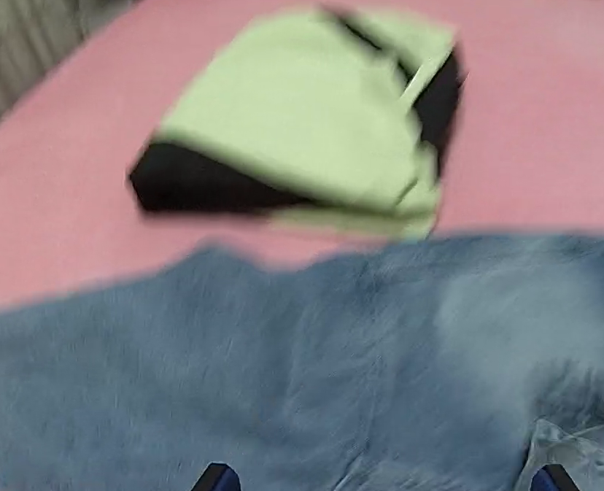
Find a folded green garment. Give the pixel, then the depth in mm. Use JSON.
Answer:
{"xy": [310, 130], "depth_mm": 387}

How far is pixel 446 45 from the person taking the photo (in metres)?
0.432

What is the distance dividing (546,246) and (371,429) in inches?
8.07

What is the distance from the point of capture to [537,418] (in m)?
0.238

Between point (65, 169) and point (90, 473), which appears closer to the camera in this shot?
point (90, 473)

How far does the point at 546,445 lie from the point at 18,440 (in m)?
0.392

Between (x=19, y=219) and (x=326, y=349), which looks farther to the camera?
(x=19, y=219)

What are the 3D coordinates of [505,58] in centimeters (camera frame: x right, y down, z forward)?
(26.2, -27.6, 54.5)

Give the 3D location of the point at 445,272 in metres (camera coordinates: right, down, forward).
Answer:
(0.103, 0.018, 0.314)

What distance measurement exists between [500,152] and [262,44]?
300mm

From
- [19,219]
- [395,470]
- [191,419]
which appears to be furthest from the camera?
[19,219]

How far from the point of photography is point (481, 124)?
44.3 cm

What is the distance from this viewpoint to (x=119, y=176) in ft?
1.582

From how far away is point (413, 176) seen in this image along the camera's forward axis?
33.5 cm

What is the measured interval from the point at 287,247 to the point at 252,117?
13.5 centimetres

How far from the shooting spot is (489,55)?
0.553 meters

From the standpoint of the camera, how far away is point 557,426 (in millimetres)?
231

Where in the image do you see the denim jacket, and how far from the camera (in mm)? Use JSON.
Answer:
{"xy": [456, 414], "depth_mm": 248}

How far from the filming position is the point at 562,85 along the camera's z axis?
495mm
